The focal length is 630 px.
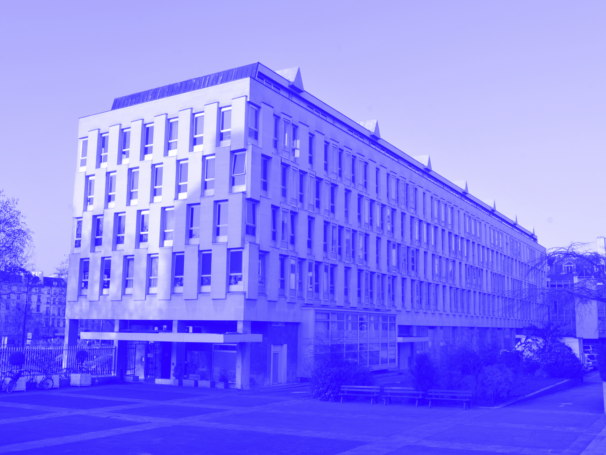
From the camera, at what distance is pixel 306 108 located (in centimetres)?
4069

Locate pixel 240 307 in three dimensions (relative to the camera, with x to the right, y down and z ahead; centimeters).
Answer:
(-328, 417, 3290)

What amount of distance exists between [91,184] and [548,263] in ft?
95.9

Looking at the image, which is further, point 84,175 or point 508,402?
point 84,175

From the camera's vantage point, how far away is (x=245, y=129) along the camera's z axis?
1352 inches

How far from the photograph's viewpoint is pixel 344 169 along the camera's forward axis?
44760 mm

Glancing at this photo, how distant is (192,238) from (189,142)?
565 cm

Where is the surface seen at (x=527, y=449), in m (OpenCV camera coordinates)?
(5.29, 5.22, 14.80)

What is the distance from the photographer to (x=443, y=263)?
63.8 m

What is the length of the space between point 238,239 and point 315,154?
10361 mm

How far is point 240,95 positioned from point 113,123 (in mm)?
10135

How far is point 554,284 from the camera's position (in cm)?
2865

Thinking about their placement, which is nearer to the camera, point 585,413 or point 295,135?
point 585,413

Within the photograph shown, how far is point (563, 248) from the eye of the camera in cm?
2350

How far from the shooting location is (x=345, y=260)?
43.9 metres

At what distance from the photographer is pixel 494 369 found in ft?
83.2

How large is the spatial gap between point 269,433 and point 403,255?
37.7m

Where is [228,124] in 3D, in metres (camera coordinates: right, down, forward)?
(-4.17, -5.77, 35.25)

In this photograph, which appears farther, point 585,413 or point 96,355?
point 96,355

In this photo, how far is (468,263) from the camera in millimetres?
70856

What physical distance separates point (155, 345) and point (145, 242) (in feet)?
20.0

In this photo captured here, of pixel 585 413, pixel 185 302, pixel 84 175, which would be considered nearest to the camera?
pixel 585 413

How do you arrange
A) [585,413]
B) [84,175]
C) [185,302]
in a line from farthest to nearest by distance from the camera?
[84,175] > [185,302] > [585,413]
